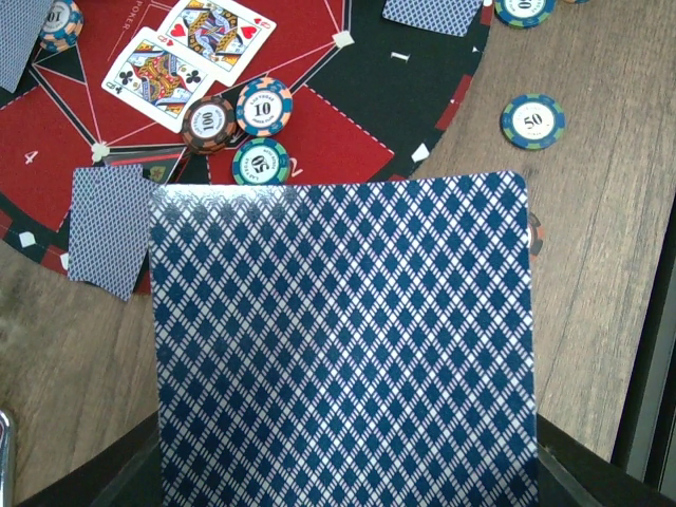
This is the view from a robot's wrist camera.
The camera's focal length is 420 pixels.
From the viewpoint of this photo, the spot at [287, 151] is 0.297 meters away.
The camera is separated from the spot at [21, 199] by 0.324 meters.
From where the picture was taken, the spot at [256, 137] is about 0.301 meters away.
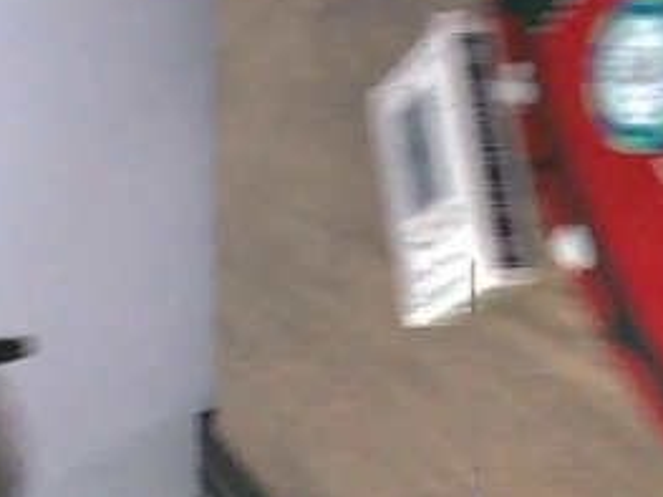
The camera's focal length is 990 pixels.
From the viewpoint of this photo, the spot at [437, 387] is 0.383 meters away.
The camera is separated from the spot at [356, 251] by 0.458 meters.
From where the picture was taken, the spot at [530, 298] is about 0.316 meters away.
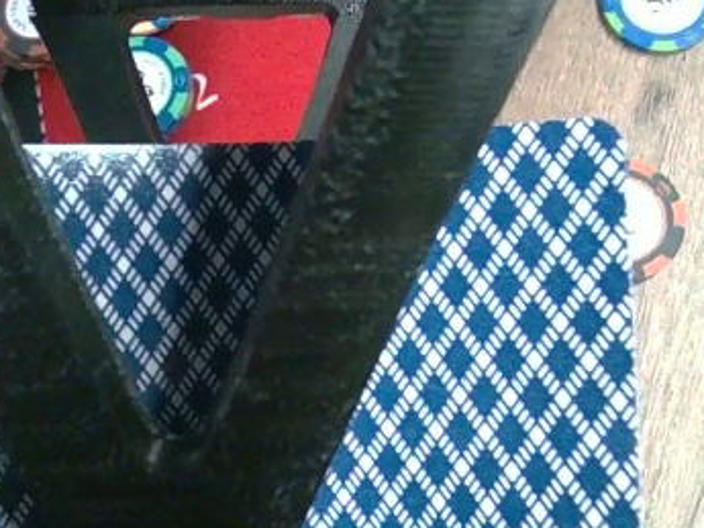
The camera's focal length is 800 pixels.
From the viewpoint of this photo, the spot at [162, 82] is 0.282 meters away.
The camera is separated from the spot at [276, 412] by 0.061 meters.
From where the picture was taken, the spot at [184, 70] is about 0.282 meters away.
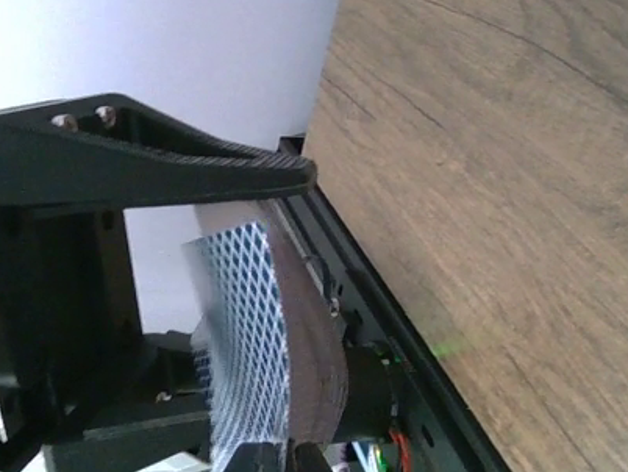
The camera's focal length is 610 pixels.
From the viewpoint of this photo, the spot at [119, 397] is 0.179 meters away.
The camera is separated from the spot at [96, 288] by 0.189 meters.
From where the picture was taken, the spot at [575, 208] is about 0.286 meters away.
